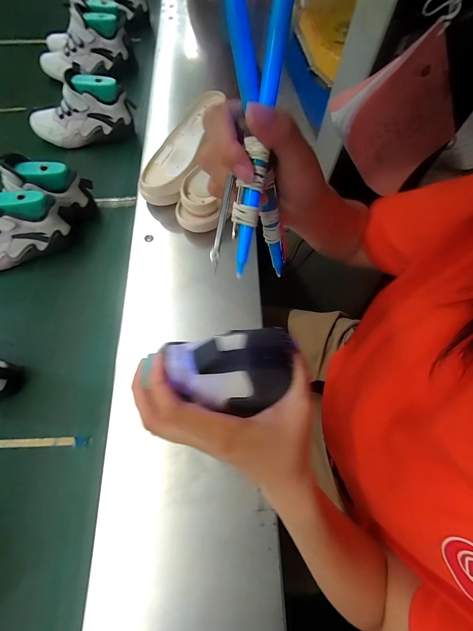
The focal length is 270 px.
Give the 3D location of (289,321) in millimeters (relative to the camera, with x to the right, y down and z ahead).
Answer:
(108, 13, 550)

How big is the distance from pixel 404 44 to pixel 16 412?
70.5 centimetres

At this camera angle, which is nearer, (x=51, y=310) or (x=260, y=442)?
(x=260, y=442)

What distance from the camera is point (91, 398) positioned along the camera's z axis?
1.551ft

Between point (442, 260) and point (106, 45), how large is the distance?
863 millimetres

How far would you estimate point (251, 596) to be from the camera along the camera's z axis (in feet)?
1.056

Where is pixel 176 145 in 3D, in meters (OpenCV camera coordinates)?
(-0.117, -0.333, 0.525)

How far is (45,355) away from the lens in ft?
1.557

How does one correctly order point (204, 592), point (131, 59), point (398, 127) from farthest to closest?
point (131, 59)
point (398, 127)
point (204, 592)

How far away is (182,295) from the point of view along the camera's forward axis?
1.551 feet

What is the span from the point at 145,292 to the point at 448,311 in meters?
0.420

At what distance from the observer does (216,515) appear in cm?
35.7

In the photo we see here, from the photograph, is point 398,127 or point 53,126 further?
point 53,126

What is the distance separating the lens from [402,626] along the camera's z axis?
0.247 metres

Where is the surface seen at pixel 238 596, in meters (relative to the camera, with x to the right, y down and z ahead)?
(0.003, 0.338, 0.323)

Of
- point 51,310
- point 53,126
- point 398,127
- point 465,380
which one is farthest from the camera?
point 53,126

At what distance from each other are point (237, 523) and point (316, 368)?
0.276 meters

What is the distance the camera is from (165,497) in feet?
1.180

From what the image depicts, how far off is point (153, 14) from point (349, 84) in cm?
63.8

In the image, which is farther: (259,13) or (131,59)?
(131,59)

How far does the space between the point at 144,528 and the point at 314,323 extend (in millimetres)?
427

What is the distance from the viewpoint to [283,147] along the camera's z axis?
158mm

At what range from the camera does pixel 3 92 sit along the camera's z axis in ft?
3.310
